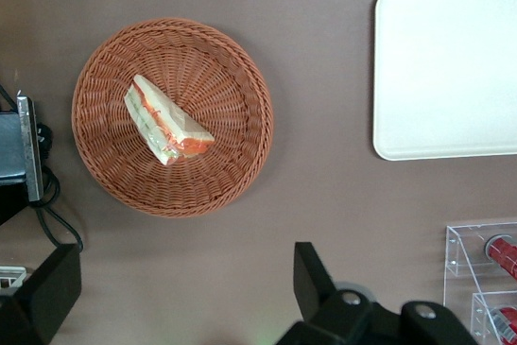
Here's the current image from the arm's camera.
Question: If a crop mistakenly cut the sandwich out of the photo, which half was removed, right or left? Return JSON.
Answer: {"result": "left"}

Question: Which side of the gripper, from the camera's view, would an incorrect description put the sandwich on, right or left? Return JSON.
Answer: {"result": "right"}

